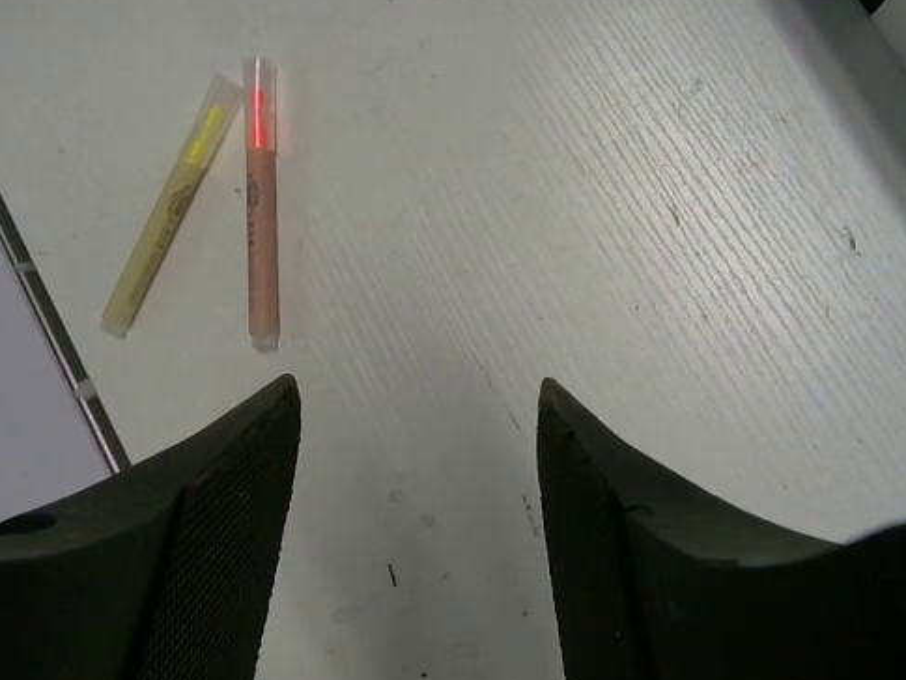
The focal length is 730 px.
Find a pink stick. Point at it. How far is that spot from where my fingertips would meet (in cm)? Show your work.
Where the fingertips would meet: at (416, 395), depth ≈ 14.9 cm
Pink stick: at (262, 219), depth ≈ 30.0 cm
Forward = object depth − fingertip depth = 30.0 − 14.9 = 15.1 cm
Right of the fingertips ≈ -6.9 cm
Down from the fingertips ≈ -5.5 cm
Total distance = √(forward² + right² + down²) = √(15.1² + (-6.9)² + (-5.5)²) = 17.5 cm
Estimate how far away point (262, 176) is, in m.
0.30
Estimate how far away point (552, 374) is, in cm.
28.0
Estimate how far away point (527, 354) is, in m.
0.28
